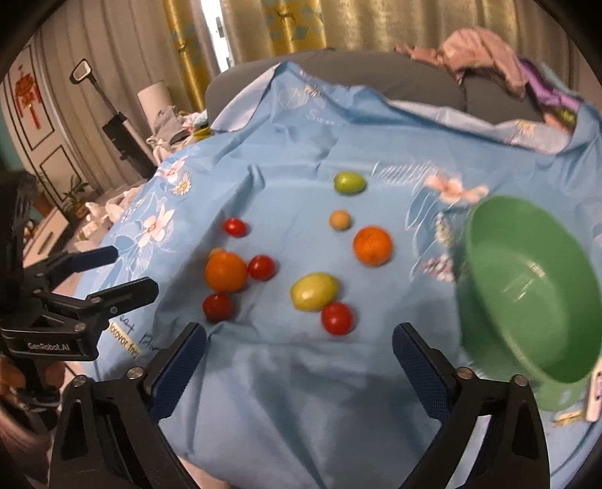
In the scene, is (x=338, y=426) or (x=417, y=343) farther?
(x=338, y=426)

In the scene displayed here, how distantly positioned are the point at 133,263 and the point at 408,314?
378mm

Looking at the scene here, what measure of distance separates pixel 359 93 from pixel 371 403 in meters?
0.576

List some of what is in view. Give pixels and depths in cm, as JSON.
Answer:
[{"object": "tomato", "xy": [337, 317], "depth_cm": 18.6}]

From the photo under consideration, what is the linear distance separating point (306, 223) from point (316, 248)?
0.043 m

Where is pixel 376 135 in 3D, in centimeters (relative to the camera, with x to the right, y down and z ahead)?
(16.6, -26.9, 43.7)

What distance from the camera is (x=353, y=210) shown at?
0.975ft

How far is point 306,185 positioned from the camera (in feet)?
1.129

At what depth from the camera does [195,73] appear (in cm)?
79.7

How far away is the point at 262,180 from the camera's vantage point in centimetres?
35.9

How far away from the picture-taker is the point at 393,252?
0.808 feet

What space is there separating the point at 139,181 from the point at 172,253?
5.460 ft

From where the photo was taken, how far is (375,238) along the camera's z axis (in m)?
0.223

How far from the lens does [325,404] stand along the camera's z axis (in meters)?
0.154

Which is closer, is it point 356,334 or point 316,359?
point 316,359

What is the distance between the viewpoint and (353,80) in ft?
1.438

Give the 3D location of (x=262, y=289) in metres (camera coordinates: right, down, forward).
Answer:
(-0.041, 0.033, 0.243)

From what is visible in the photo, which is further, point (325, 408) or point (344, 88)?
point (344, 88)
